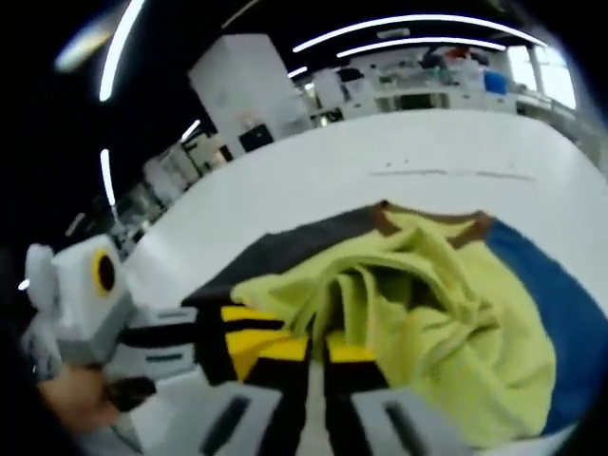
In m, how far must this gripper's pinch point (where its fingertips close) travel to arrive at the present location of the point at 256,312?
0.060

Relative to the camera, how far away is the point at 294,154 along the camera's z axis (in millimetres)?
637

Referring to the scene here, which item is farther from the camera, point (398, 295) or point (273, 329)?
point (273, 329)

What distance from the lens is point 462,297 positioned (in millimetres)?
87

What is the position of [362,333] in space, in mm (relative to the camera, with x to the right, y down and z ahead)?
(29, 49, 103)

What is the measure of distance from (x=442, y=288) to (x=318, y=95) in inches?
95.43

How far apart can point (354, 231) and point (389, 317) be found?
130 mm

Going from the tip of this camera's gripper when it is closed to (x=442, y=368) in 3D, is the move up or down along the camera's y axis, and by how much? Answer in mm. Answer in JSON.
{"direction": "down", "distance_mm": 20}

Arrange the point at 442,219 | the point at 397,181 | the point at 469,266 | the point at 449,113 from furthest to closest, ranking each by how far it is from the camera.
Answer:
the point at 449,113 → the point at 397,181 → the point at 442,219 → the point at 469,266

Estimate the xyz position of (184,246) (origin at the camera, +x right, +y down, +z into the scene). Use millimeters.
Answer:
(-334, -1, 449)

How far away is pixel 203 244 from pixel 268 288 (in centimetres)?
30.7

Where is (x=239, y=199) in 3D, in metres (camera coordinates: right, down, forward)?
(-0.193, -0.126, 0.501)

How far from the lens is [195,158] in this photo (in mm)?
4536

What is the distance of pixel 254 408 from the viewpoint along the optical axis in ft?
0.150

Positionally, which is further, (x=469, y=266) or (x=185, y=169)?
(x=185, y=169)

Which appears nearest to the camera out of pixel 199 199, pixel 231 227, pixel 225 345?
pixel 225 345

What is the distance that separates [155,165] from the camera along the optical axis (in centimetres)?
379.7

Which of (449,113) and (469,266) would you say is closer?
(469,266)

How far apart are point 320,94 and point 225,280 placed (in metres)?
2.331

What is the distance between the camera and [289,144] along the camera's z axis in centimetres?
82.6

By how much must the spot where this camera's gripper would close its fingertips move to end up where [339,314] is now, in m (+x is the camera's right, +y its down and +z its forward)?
(0.006, -0.014, -0.011)

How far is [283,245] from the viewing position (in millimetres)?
257

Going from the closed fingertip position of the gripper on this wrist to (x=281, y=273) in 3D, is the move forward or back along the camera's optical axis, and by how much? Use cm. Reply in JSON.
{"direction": "forward", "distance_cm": 9.1}

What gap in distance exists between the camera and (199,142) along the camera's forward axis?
4.202 metres

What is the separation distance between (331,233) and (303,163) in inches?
13.46

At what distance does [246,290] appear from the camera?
0.583 feet

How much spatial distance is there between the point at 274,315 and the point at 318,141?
681mm
